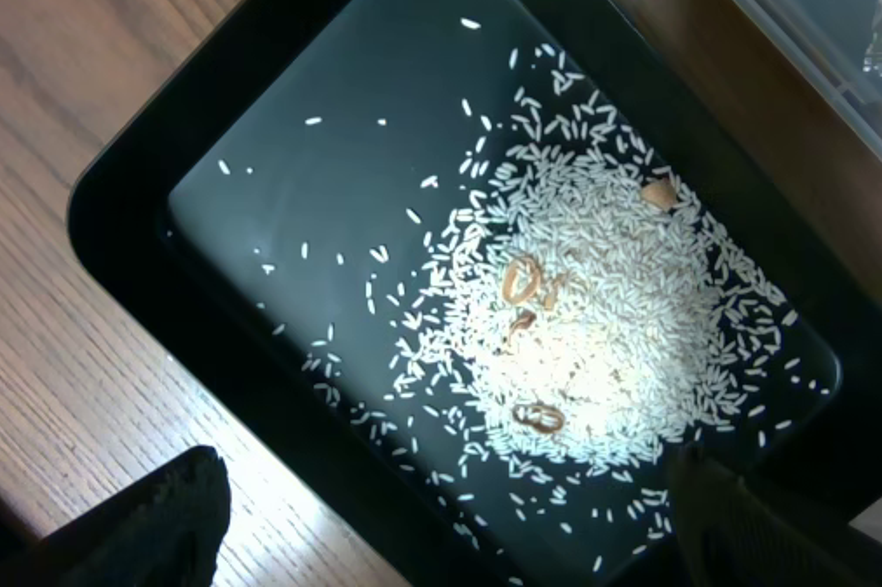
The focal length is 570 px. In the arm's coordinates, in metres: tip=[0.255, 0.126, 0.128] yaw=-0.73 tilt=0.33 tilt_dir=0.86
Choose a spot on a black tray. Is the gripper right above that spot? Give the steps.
Black tray: at (169, 256)
Going straight down, the gripper lands at: (443, 316)
Error right in the picture ≈ -0.111 m
Error up in the picture ≈ 0.022 m
Picture right, in the arm's axes = (cos(yaw), sin(yaw)) = (cos(-0.73), sin(-0.73)) = (0.745, -0.667)
Picture up, in the arm's axes = (-sin(yaw), cos(yaw)) = (0.667, 0.745)
Move = error right × picture right + error up × picture up = -0.111 × (0.745, -0.667) + 0.022 × (0.667, 0.745) = (-0.068, 0.090) m
Goal = tip + move = (0.255, 0.126) + (-0.068, 0.090) = (0.187, 0.216) m
Length of the move = √((-0.068)² + 0.090²) = 0.113 m
Lined up (within 0.02 m)? 0.113 ≥ 0.02, so no
